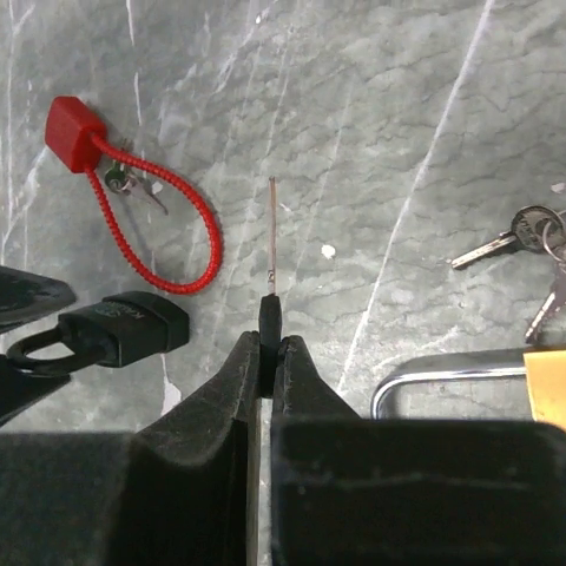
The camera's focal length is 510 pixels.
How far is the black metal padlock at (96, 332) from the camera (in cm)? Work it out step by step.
Real size ≈ 3.2 cm
Edges: (88, 307), (107, 365)
Apparent size = √((107 − 88)² + (365 − 307)²) = 61 px
Distance from the camera = focal length × real size / apparent size = 510 × 3.2 / 61 = 26.8 cm
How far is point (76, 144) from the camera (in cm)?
28.7
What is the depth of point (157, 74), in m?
0.27
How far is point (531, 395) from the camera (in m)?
0.19
